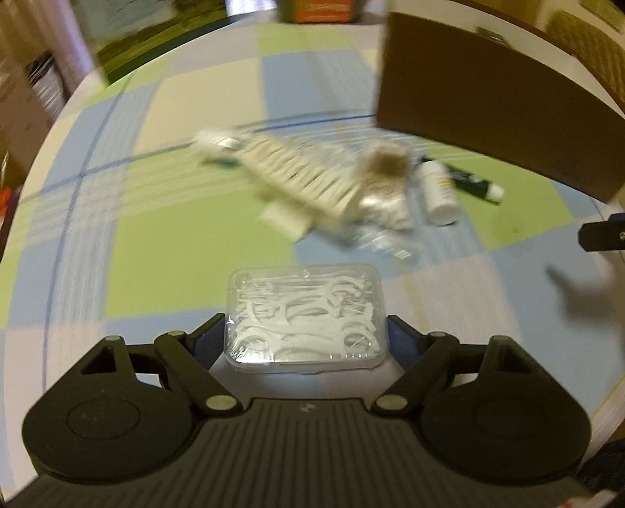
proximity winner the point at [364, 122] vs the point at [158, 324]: point at [158, 324]
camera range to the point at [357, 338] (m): 0.13
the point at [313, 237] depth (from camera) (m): 0.20
